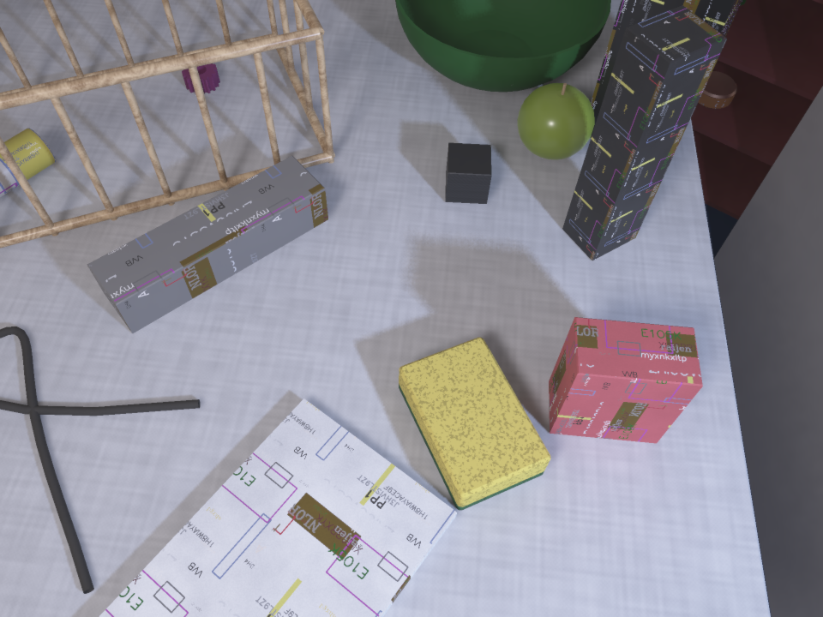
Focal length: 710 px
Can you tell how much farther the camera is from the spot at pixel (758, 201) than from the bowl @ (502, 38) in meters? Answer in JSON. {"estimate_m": 0.588}
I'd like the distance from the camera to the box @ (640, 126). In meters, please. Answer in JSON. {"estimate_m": 0.446}
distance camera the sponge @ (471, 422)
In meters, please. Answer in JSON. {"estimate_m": 0.451}
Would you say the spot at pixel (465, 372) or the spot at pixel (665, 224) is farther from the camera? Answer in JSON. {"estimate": "spot at pixel (665, 224)"}
